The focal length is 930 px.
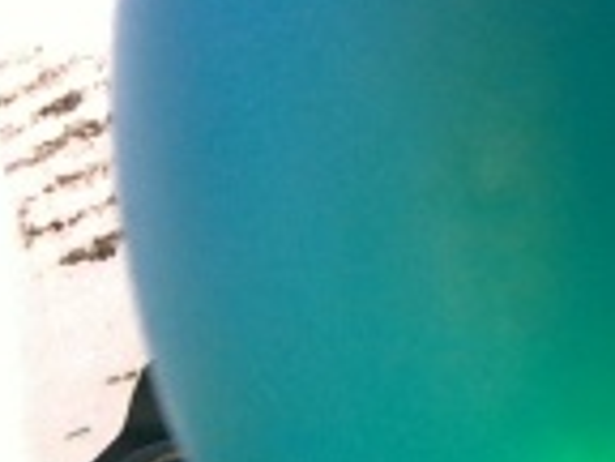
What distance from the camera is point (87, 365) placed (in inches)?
8.45

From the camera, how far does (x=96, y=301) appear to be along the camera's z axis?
22.3 cm

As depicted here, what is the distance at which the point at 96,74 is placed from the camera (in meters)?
0.258

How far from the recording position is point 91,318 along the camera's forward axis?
0.220 m

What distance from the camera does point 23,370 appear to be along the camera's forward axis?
0.217 metres

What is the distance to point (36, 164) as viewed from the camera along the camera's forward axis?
24.6cm

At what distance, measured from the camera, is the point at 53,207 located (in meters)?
0.239

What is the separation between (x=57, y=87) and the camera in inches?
10.16
